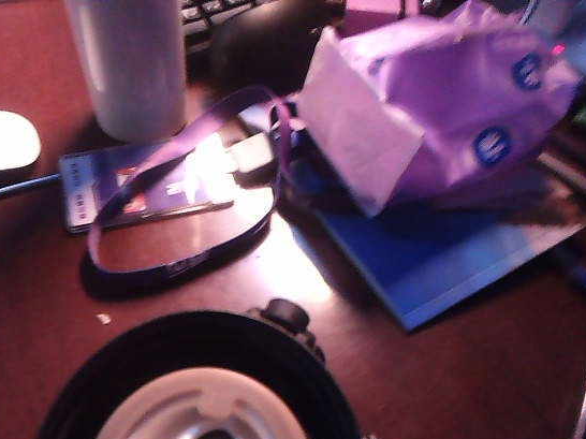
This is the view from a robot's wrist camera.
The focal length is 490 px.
The image puts the white bottle at (129, 40) at a depth of 27.6cm.
The overall length of the purple lanyard at (155, 276) works out to 15.6cm.
The straight-line distance between the white bottle at (129, 40) and the purple lanyard at (155, 276) is 13.4cm.
